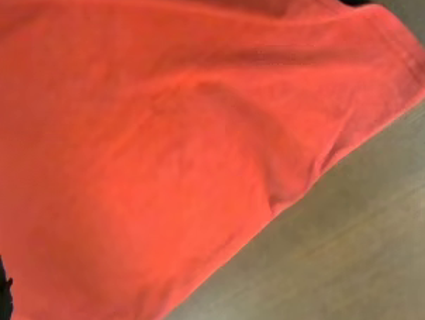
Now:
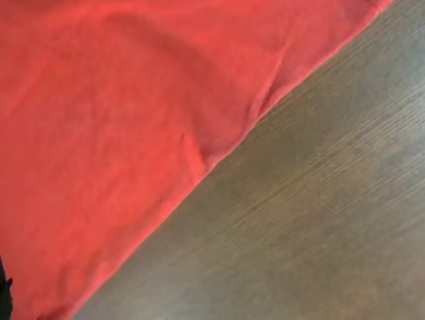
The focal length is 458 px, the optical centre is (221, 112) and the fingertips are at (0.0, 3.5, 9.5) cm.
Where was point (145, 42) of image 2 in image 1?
[228, 106]
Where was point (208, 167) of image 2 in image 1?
[274, 213]
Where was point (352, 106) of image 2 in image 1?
[403, 169]
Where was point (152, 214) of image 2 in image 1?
[223, 250]
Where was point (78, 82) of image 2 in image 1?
[170, 135]
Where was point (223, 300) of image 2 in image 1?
out of view
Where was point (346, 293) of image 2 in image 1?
out of view
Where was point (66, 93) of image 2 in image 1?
[159, 143]
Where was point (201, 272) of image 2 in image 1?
[261, 305]
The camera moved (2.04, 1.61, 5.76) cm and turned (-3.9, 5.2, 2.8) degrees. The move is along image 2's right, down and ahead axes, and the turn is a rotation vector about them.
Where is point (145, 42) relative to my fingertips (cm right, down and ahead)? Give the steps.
In image 1: (228, 106)
Lens distortion: small
Corrected for the turn = (228, 106) rotated by (3.9, -5.2, -2.8) degrees = (185, 75)
Disparity in x = 185 - 145 = 40 px
Pixels from centre = 185 - 221 = -36 px
Depth = (focal length · move right - pixels from centre · move ahead) / disparity = (458 · 2.04 - (-36) · 5.76) / 40 = (934.32 - (-207.36)) / 40 = 1141.68 / 40 = 28.5 cm
Right of the camera = (x - centre x) · depth / focal length = (145 - 221) · 28.5 / 458 = -4.7 cm
Down from the camera = (y - centre y) · depth / focal length = (42 - 112) · 28.5 / 458 = -4.4 cm
Offset = (right, down, depth) - fingertips = (-4.7, -4.4, 28.5) - (0.0, 3.5, 9.5) = (-4.7, -7.9, 19.0) cm
Would closing now pinch that exact spot? no
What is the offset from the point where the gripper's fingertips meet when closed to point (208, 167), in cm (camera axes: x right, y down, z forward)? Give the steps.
In image 1: (274, 213)
Lens distortion: small
Corrected for the turn = (274, 213) rotated by (3.9, -5.2, -2.8) degrees = (236, 179)
Disparity in x = 236 - 208 = 28 px
Pixels from centre = 236 - 221 = 15 px
Depth = (focal length · move right - pixels from centre · move ahead) / disparity = (458 · 2.04 - 15 · 5.76) / 28 = (934.32 - 86.4) / 28 = 847.92 / 28 = 30.3 cm
Right of the camera = (x - centre x) · depth / focal length = (208 - 221) · 30.3 / 458 = -0.9 cm
Down from the camera = (y - centre y) · depth / focal length = (167 - 112) · 30.3 / 458 = 3.6 cm
Offset = (right, down, depth) - fingertips = (-0.9, 3.6, 30.3) - (0.0, 3.5, 9.5) = (-0.9, 0.1, 20.8) cm
Would closing now pinch that exact spot? no
